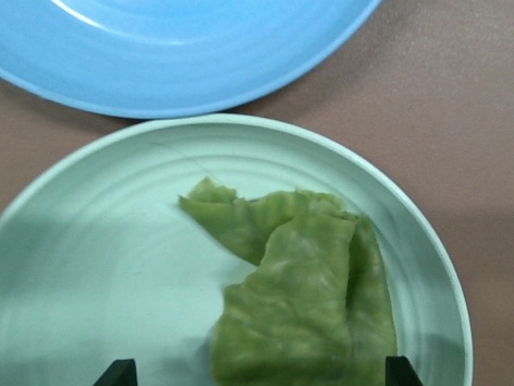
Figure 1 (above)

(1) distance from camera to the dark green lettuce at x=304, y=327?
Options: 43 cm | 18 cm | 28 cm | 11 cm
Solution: 18 cm
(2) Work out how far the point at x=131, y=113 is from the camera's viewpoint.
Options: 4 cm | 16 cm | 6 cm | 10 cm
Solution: 16 cm
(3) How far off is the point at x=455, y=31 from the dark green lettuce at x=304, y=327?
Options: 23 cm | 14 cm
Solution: 14 cm
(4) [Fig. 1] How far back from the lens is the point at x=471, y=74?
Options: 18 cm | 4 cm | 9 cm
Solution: 18 cm
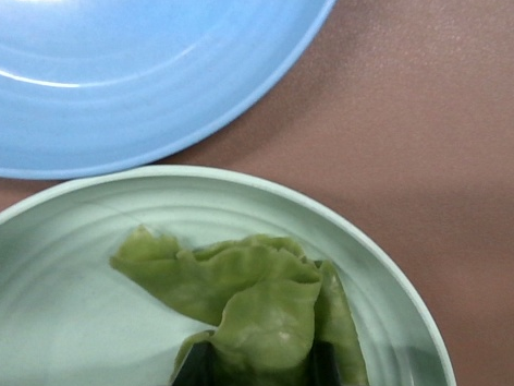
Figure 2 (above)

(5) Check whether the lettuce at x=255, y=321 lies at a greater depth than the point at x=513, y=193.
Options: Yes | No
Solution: No
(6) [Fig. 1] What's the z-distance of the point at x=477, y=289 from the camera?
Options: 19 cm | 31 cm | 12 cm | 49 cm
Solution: 19 cm
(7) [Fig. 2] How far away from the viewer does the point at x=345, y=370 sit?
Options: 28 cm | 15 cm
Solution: 15 cm
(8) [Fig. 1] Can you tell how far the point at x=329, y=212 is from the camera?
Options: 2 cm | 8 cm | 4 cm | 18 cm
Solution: 18 cm
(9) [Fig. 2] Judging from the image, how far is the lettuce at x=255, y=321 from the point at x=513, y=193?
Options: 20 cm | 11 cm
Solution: 11 cm
